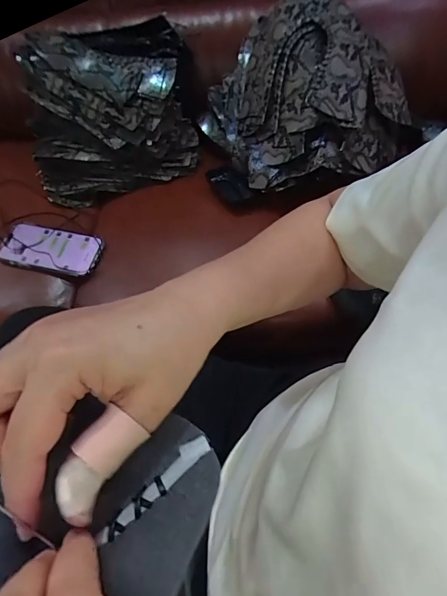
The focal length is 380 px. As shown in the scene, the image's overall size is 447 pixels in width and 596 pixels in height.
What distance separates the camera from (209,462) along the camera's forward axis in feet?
0.58

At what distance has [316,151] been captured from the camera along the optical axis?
0.55 meters

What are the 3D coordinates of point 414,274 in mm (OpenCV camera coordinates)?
(103, -13, 206)

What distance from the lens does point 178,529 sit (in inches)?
5.96

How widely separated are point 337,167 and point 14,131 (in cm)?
75.6

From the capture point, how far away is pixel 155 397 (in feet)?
0.58

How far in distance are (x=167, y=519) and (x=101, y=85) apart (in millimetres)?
708

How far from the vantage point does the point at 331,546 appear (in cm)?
18.9

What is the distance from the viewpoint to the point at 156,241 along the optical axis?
2.147ft

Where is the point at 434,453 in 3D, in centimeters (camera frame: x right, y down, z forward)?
(8.7, 6.4, 15.6)

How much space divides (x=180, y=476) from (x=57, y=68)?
74.6 centimetres

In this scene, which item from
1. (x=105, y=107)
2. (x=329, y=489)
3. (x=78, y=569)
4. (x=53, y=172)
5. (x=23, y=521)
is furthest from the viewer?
(x=53, y=172)

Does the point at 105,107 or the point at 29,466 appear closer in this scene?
the point at 29,466

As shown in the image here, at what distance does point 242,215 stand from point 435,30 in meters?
0.52

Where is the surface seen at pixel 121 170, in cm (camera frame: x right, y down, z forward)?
(-18.8, -23.6, 70.1)

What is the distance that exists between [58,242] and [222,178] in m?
0.31

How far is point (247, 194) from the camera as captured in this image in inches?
24.64

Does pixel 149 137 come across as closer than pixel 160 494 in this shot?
No

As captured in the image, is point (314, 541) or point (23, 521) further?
point (314, 541)

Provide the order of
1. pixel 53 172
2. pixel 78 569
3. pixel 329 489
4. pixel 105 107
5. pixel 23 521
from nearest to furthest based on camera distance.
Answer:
pixel 78 569
pixel 23 521
pixel 329 489
pixel 105 107
pixel 53 172

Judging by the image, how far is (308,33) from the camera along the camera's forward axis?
1.971 ft

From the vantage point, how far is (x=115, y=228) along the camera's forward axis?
2.151ft

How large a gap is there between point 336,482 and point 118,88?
69.4 cm
